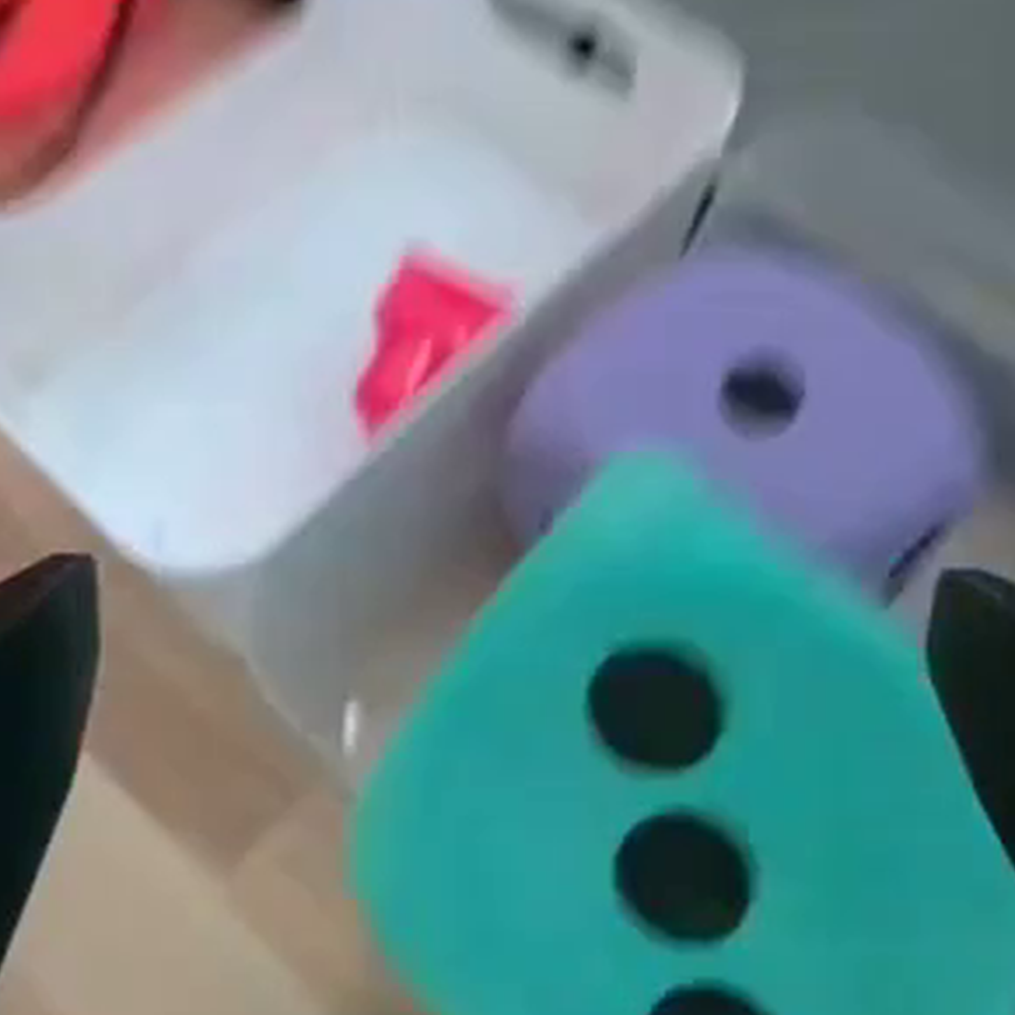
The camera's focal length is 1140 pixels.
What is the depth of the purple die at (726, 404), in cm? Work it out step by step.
Actual size: about 9.4 cm
Edges: (535, 377), (982, 442)
Apparent size = sqrt((982 - 535)^2 + (442 - 377)^2) = 452 px
Depth = focal length * actual size / apparent size = 1140 * 9.4 / 452 = 23.7 cm
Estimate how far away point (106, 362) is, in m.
0.35
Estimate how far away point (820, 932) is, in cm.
14.1
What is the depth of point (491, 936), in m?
0.15
